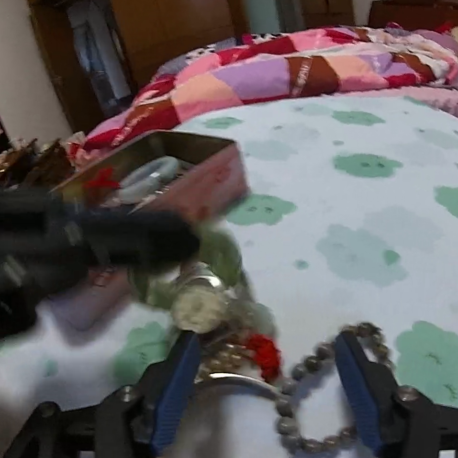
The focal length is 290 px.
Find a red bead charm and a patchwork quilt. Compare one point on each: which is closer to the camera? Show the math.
Red bead charm: pixel (265, 350), depth ≈ 13.1 cm
Patchwork quilt: pixel (296, 70), depth ≈ 82.6 cm
Depths: 13.1 < 82.6
Closer to the camera: red bead charm
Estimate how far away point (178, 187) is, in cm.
20.1
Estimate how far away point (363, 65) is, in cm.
86.8
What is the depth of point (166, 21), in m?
2.16
